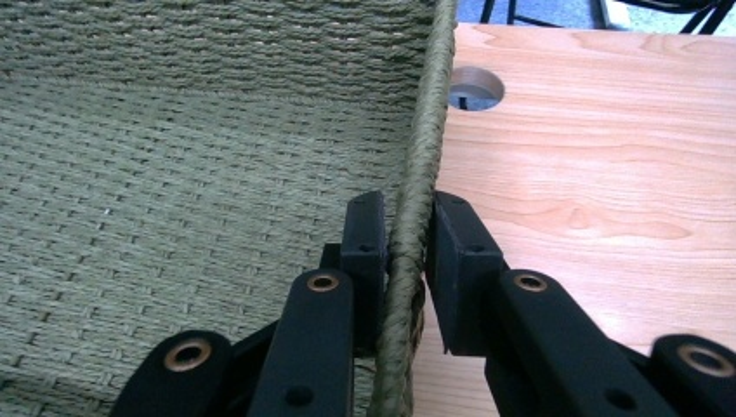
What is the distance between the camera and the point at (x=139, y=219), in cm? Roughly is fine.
Its depth is about 23 centimetres.
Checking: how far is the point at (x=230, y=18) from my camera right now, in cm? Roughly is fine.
Roughly 23 centimetres.
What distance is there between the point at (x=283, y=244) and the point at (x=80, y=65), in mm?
Looks like 228 millimetres.
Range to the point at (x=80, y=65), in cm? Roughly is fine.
29 centimetres, roughly.
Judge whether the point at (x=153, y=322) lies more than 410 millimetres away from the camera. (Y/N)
N.
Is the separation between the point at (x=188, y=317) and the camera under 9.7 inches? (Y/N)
Y.
